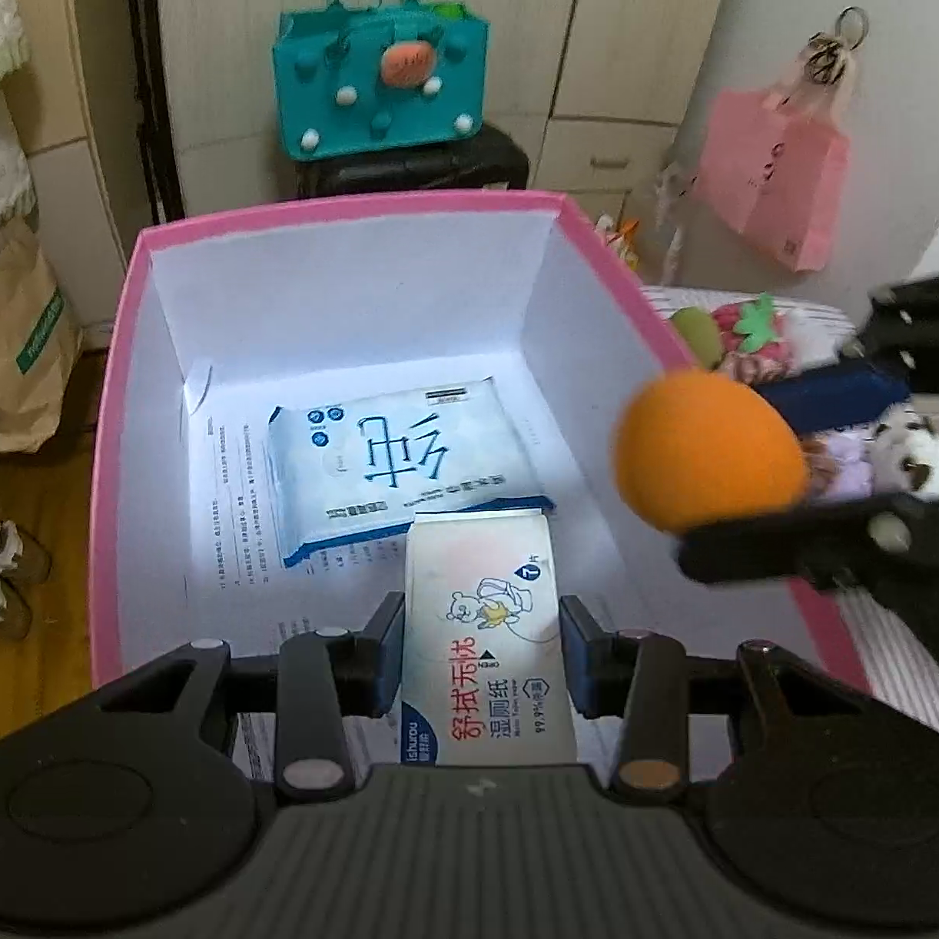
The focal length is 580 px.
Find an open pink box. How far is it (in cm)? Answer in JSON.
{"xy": [349, 212], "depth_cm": 22.7}
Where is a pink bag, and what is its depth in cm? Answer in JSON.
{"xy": [771, 193], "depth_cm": 80.0}
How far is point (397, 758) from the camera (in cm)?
19.9
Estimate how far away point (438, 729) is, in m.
0.122
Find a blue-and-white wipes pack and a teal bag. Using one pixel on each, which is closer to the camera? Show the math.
Blue-and-white wipes pack: pixel (395, 462), depth ~ 25.8 cm
Teal bag: pixel (379, 77), depth ~ 61.4 cm
Comparison: 25.8 < 61.4
Answer: blue-and-white wipes pack
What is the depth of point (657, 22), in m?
0.800
